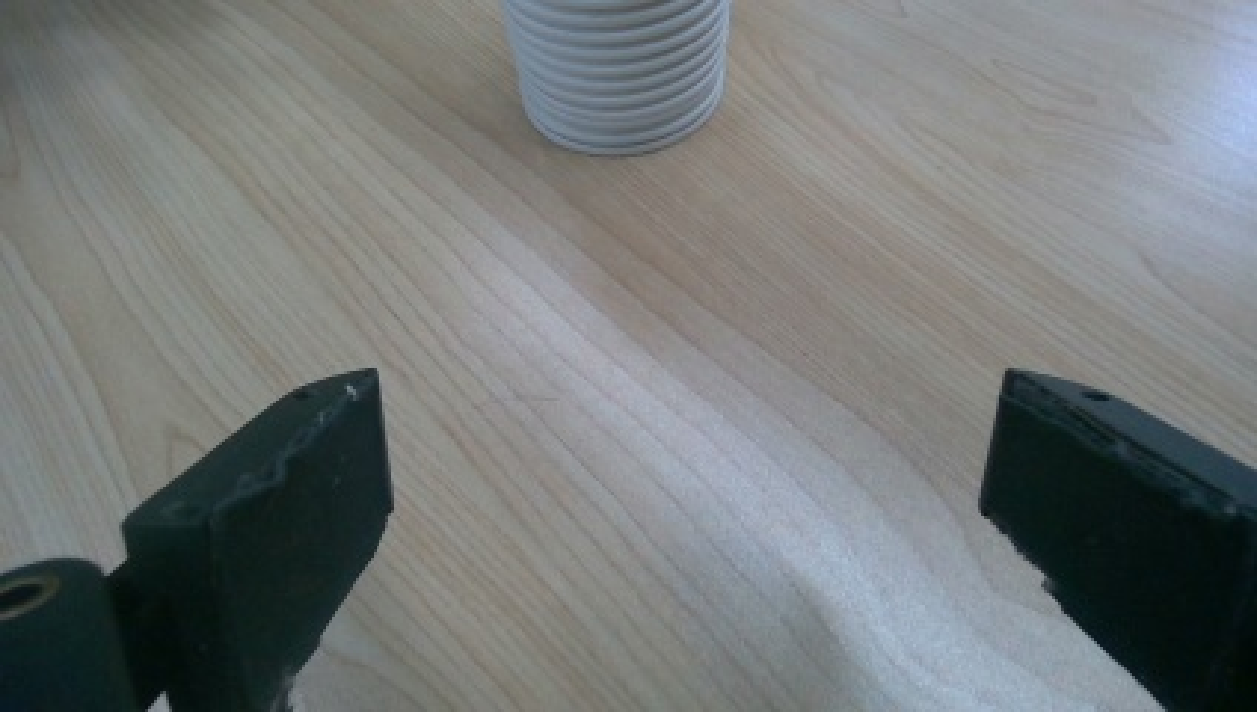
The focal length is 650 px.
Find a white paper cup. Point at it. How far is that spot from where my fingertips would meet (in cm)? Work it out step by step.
Where the fingertips would meet: pixel (678, 393), depth ≈ 11.2 cm
White paper cup: pixel (618, 57), depth ≈ 18.5 cm
Forward = object depth − fingertip depth = 18.5 − 11.2 = 7.3 cm
Right of the fingertips ≈ -1.1 cm
Down from the fingertips ≈ -9.2 cm
Straight-line distance = √(forward² + right² + down²) = √(7.3² + (-1.1)² + (-9.2)²) = 11.8 cm
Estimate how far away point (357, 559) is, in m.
0.081
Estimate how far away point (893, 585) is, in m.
0.147
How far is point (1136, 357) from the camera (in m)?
0.170
